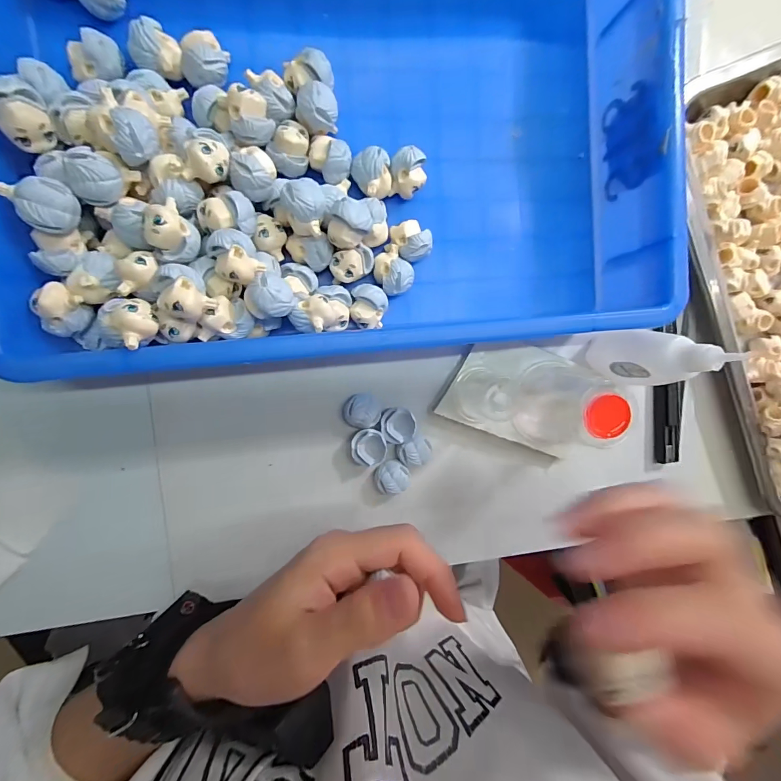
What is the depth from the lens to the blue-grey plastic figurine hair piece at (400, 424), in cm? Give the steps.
Edge pixels: (398, 407), (398, 445)
Real size parallel to the image plane ≈ 2.6 cm
Apparent size = 445 − 407 = 38 px
Focal length ≈ 380 px
Distance = focal length × real size / apparent size = 380 × 2.6 / 38 = 26.0 cm
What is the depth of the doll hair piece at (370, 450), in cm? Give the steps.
Edge pixels: (369, 428), (369, 467)
Real size parallel to the image plane ≈ 2.6 cm
Apparent size = 467 − 428 = 39 px
Distance = focal length × real size / apparent size = 380 × 2.6 / 39 = 25.3 cm
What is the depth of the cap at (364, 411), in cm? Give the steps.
Edge pixels: (341, 410), (382, 410)
Real size parallel to the image plane ≈ 2.7 cm
Apparent size = 382 − 341 = 41 px
Distance = focal length × real size / apparent size = 380 × 2.7 / 41 = 25.0 cm
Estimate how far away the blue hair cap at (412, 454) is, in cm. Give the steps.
Edge pixels: (396, 452), (431, 452)
Real size parallel to the image plane ≈ 2.5 cm
Apparent size = 431 − 396 = 35 px
Distance = focal length × real size / apparent size = 380 × 2.5 / 35 = 27.1 cm
